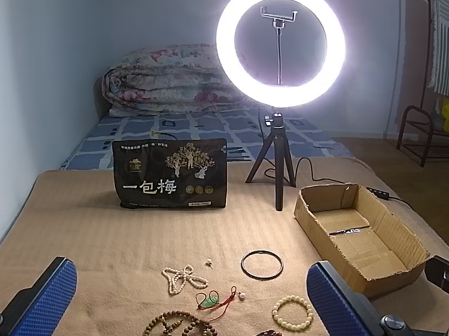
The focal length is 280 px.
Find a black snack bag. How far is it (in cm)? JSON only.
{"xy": [169, 179], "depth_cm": 56.8}
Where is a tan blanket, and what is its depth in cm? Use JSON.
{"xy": [107, 240], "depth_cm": 49.7}
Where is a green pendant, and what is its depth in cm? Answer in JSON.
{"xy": [214, 300], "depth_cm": 37.4}
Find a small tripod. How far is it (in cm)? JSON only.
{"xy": [279, 158], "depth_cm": 57.1}
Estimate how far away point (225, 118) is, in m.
1.21
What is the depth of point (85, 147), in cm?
96.2
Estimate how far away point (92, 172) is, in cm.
72.9
